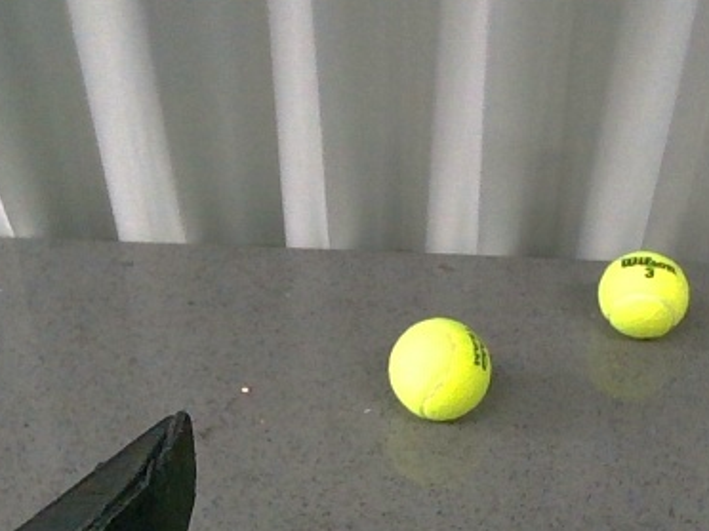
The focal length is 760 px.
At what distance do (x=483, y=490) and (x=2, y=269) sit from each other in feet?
1.488

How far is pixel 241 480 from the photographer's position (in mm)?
456

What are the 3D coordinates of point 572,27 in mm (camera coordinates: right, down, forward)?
(175, -192, 602)

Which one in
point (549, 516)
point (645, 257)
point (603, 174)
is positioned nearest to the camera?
point (549, 516)

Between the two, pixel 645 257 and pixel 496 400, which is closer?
pixel 496 400

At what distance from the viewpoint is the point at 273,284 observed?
2.138 feet

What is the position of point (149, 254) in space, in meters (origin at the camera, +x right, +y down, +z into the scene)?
(-0.180, -0.010, 0.695)

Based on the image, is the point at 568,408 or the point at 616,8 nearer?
the point at 568,408

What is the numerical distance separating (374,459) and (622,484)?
6.04 inches

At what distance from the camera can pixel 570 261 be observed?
691 millimetres

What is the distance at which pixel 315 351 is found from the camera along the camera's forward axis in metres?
0.569

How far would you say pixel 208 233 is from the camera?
0.731 m

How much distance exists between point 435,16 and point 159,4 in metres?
0.216

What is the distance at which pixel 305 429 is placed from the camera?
0.495 m

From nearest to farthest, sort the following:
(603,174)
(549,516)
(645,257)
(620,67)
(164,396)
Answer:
(549,516)
(164,396)
(645,257)
(620,67)
(603,174)

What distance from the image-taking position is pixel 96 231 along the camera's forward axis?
0.754 metres

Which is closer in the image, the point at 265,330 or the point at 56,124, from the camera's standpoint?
the point at 265,330

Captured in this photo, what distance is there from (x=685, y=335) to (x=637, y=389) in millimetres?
92

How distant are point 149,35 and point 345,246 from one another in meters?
0.242

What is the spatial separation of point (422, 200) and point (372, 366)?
0.197 metres

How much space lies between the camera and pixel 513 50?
0.602 m

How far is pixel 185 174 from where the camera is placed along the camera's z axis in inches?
27.21

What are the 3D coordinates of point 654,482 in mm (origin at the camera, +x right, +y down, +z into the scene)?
(185, 134, 449)
